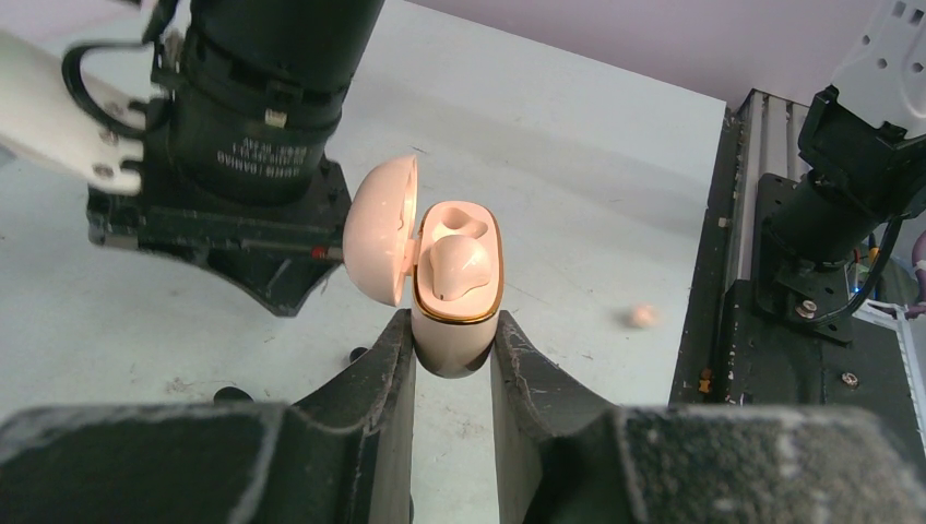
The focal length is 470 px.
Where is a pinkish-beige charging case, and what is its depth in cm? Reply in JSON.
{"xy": [451, 259], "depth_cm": 10.9}
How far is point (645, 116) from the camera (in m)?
0.545
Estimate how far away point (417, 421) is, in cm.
27.2
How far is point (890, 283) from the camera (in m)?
0.393
